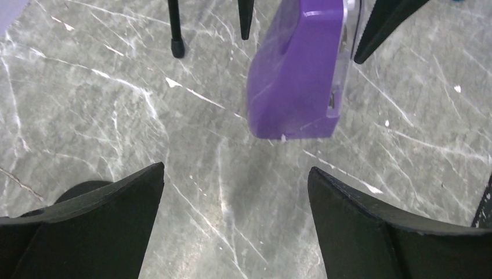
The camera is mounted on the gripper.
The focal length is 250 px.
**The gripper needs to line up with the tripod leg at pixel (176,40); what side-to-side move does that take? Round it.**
left by 9 cm

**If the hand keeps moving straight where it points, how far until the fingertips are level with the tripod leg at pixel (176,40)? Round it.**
24 cm

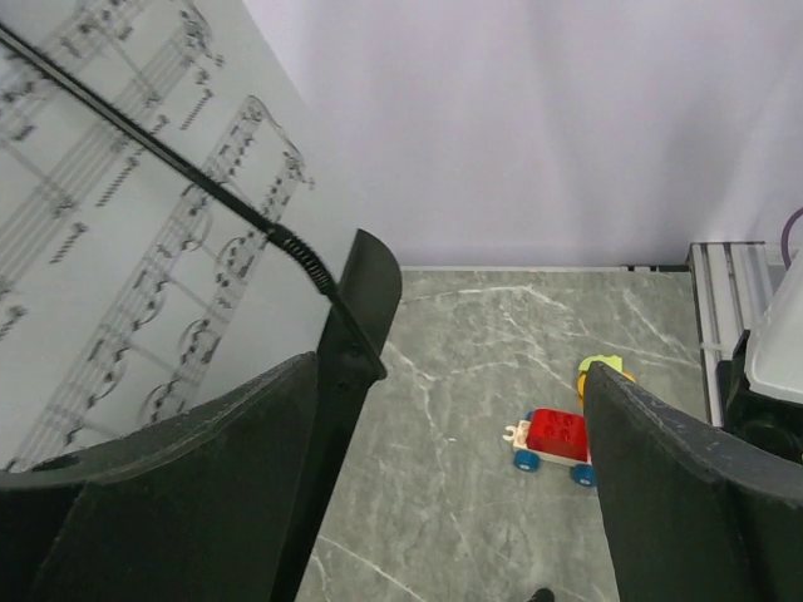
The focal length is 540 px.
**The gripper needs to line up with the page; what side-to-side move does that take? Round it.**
left by 7 cm

